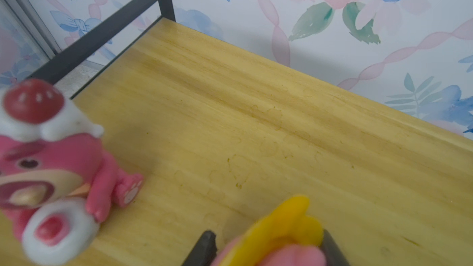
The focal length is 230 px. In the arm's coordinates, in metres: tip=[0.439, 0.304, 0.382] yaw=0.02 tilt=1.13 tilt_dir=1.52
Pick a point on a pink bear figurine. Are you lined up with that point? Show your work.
Pink bear figurine: pixel (34, 163)
Where the gripper would land, going straight down: (255, 250)
Error right in the image ≈ -0.076 m
Error up in the image ≈ 0.015 m
Image right, in the arm's axes = (cos(yaw), sin(yaw)) = (cos(0.02), sin(0.02)) = (1.000, 0.020)
Image up, in the arm's axes = (-sin(yaw), cos(yaw)) = (-0.020, 1.000)
Move = error right × image right + error up × image up = -0.076 × (1.000, 0.020) + 0.015 × (-0.020, 1.000) = (-0.076, 0.013) m
Target = tip + move = (0.439, 0.304) + (-0.076, 0.013) = (0.363, 0.317) m
Distance to move = √((-0.076)² + 0.013²) = 0.077 m
Lined up (within 0.02 m)? 0.077 ≥ 0.02, so no
